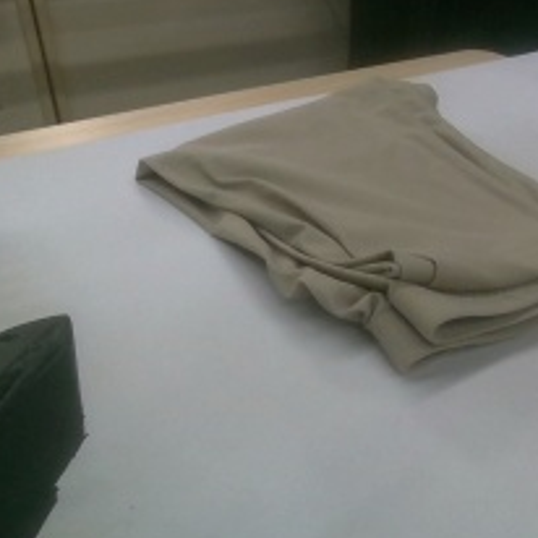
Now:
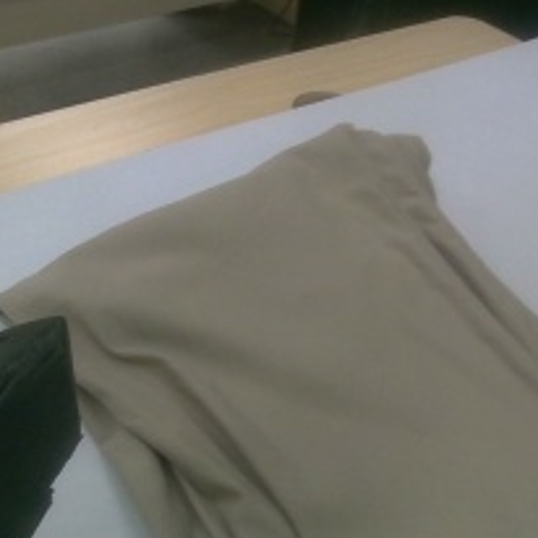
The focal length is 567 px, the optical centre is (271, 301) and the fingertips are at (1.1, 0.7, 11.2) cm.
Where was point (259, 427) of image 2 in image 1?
[316, 207]
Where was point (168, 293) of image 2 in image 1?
[254, 152]
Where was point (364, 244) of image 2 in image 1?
[388, 136]
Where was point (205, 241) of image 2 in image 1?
[277, 133]
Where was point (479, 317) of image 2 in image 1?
[470, 169]
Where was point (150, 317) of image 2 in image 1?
[242, 161]
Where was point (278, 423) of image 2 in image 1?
[328, 207]
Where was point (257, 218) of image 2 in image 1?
[312, 122]
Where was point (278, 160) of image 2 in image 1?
[325, 98]
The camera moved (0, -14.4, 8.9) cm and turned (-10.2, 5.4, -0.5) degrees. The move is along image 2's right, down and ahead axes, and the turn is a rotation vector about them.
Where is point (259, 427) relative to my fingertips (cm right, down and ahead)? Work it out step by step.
Match in image 1: (316, 207)
Lens distortion: small
Without the rotation = (316, 207) rotated by (10.2, -5.4, 0.5) degrees = (264, 100)
Parallax in y = 100 - 427 = -327 px
Pixels from centre = 100 - 301 = -201 px
Depth = (focal length * move down - pixels from centre * move ahead) / parallax = (567 * (-14.4) - (-201) * 8.9) / (-327) = (-8164.8 - (-1788.9)) / (-327) = -6375.9 / (-327) = 19.5 cm
Right of the camera = (x - centre x) * depth / focal length = (259 - 271) * 19.5 / 567 = -0.4 cm
Down from the camera = (y - centre y) * depth / focal length = (427 - 301) * 19.5 / 567 = 4.3 cm
Offset = (right, down, depth) - fingertips = (-0.4, 4.3, 19.5) - (1.1, 0.7, 11.2) = (-1.5, 3.6, 8.3) cm
Would closing now pinch that exact spot? no
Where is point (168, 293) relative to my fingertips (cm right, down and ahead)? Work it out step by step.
Match in image 1: (254, 152)
Lens distortion: small
Without the rotation = (254, 152) rotated by (10.2, -5.4, 0.5) degrees = (199, 35)
Parallax in y = 35 - 293 = -258 px
Pixels from centre = 35 - 301 = -266 px
Depth = (focal length * move down - pixels from centre * move ahead) / parallax = (567 * (-14.4) - (-266) * 8.9) / (-258) = (-8164.8 - (-2367.4)) / (-258) = -5797.4 / (-258) = 22.5 cm
Right of the camera = (x - centre x) * depth / focal length = (168 - 271) * 22.5 / 567 = -4.1 cm
Down from the camera = (y - centre y) * depth / focal length = (293 - 301) * 22.5 / 567 = -0.3 cm
Offset = (right, down, depth) - fingertips = (-4.1, -0.3, 22.5) - (1.1, 0.7, 11.2) = (-5.2, -1.0, 11.3) cm
Would closing now pinch that exact spot? no
